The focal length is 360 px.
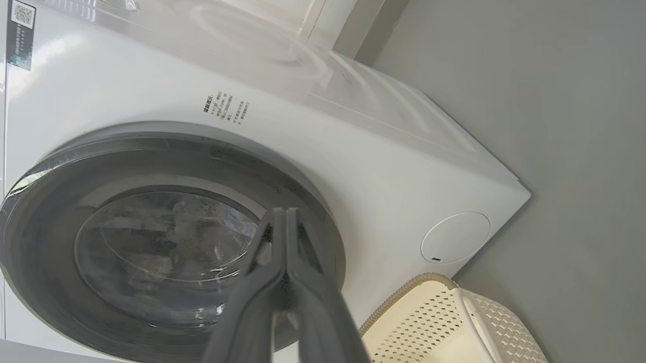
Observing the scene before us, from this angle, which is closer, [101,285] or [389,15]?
[101,285]

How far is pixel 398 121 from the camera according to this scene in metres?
0.511

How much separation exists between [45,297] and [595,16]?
88.0cm

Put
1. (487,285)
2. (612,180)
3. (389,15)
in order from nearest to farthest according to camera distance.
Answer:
(612,180)
(487,285)
(389,15)

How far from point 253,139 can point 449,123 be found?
0.390 meters

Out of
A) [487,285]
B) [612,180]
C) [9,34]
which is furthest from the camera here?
[487,285]

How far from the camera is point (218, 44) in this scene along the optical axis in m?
0.420

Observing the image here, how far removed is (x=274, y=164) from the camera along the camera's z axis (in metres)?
0.389

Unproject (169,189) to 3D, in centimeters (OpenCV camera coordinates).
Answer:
(-18.3, 1.0, 40.7)

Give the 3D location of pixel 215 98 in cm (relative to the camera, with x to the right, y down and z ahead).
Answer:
(-11.4, -8.9, 36.7)

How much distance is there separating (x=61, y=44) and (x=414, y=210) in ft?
1.515

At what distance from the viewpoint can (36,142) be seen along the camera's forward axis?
0.359 meters

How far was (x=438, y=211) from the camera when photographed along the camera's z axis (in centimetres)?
52.0

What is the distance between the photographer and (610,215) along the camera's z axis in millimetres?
457

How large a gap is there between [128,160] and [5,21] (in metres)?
0.174

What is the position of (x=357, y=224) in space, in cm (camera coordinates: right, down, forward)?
(4.6, 6.0, 51.1)

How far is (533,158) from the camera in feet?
1.854

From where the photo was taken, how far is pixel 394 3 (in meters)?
0.973

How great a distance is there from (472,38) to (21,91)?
0.781 m

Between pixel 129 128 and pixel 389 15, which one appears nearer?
pixel 129 128

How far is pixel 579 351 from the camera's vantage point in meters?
0.446

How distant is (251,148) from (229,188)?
54 mm

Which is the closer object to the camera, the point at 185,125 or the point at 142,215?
the point at 185,125
